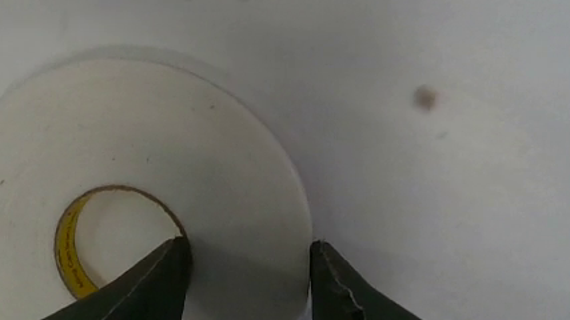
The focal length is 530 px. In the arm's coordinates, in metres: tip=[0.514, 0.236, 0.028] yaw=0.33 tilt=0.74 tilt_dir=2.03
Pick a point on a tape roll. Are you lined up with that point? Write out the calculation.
Tape roll: pixel (92, 135)
Going straight down, the gripper lands at: (249, 249)
Gap right in the image ≈ -0.046 m
Gap up in the image ≈ 0.033 m
Image right, in the arm's axes = (cos(yaw), sin(yaw)) = (cos(0.33), sin(0.33)) = (0.946, 0.324)
Image up, in the arm's axes = (-sin(yaw), cos(yaw)) = (-0.324, 0.946)
Move = gap right * image right + gap up * image up = -0.046 * (0.946, 0.324) + 0.033 * (-0.324, 0.946) = (-0.054, 0.016) m
Goal = tip + move = (0.514, 0.236) + (-0.054, 0.016) = (0.460, 0.252) m
Length of the move = sqrt((-0.054)^2 + 0.016^2) = 0.056 m
Lined up (within 0.02 m)? 0.056 >= 0.02, so no
